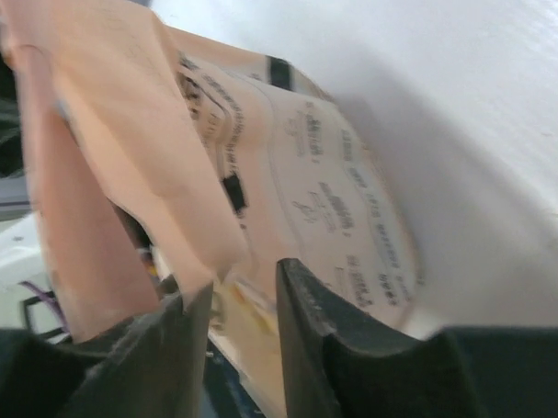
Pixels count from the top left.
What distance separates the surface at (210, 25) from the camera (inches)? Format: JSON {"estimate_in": 17.2}
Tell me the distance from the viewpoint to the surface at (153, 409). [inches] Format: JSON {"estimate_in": 2.8}
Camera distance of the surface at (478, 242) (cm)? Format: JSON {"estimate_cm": 24.5}
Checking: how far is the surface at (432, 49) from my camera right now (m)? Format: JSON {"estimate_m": 0.255}
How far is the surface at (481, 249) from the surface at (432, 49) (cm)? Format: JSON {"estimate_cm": 12.7}
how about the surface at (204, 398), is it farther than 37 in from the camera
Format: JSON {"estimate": false}
